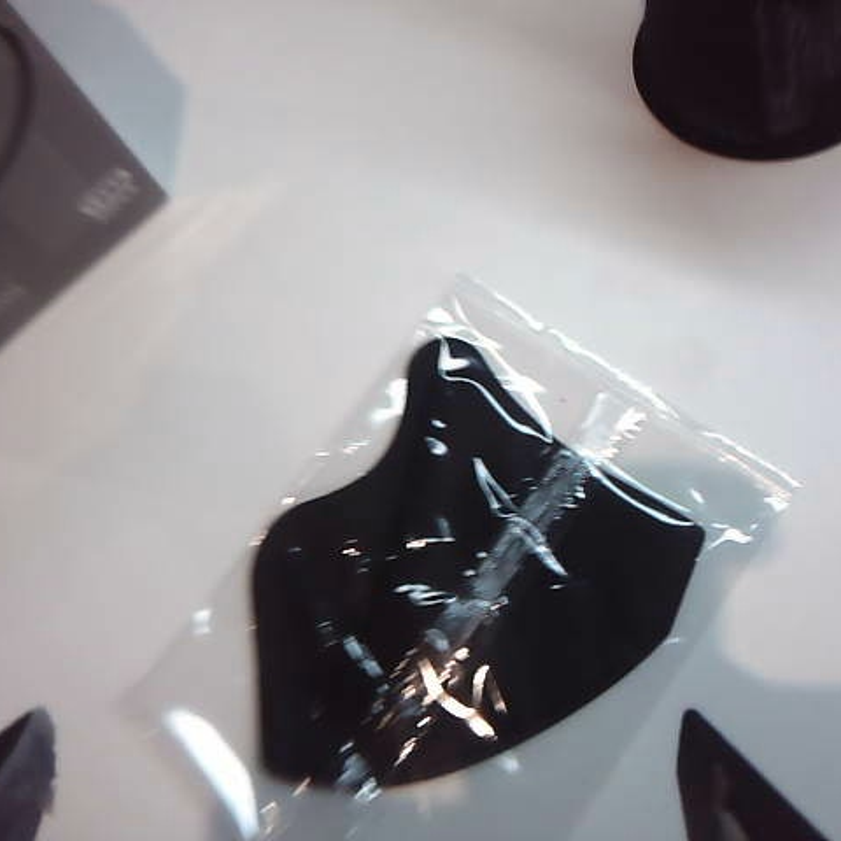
### Sideways, where's the mask box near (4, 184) compared to the fingertips, in meters? Reply in plain English.
Measured sideways from the fingers, the position of the mask box is 0.123m to the left.

### Along the gripper's own up/down axis, how far is the mask box from the gripper's pointing line, in meters? Reply in plain English.
In the wrist view, the vertical jog that puts the tool tip in line with the mask box is 0.017m up.

### Is the gripper going to be short of the mask box even after moving 0.28m in the direction it points? (Y/N)
N.

